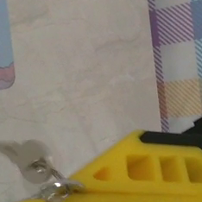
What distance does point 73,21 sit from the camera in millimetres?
551

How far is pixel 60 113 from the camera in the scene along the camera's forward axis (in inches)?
20.29

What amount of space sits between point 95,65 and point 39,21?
0.449 ft

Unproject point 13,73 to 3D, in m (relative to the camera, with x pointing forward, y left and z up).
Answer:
(0.358, 0.091, 0.029)

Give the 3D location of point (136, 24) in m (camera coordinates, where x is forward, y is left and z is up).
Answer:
(0.702, -0.073, 0.160)

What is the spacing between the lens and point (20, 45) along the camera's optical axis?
46.2cm

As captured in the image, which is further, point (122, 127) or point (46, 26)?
point (122, 127)

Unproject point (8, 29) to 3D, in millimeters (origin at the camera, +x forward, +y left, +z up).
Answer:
(356, 95, 74)

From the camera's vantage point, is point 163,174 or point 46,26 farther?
point 46,26

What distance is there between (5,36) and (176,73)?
522 mm

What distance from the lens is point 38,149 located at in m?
0.48

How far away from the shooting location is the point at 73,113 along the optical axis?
53.6 centimetres

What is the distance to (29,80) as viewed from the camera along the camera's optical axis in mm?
473

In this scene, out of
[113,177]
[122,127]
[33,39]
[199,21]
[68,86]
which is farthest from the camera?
[199,21]

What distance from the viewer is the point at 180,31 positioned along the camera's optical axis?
77.7 centimetres

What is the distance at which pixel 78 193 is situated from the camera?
10.6 cm

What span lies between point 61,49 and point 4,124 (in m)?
0.15

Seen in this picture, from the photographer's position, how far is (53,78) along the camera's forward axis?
1.667 ft

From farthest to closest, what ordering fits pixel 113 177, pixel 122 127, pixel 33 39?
pixel 122 127, pixel 33 39, pixel 113 177

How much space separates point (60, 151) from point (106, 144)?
0.12 meters

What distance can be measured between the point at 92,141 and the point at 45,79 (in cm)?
13.9

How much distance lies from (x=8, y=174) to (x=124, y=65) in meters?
0.32

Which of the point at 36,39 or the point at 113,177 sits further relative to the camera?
the point at 36,39
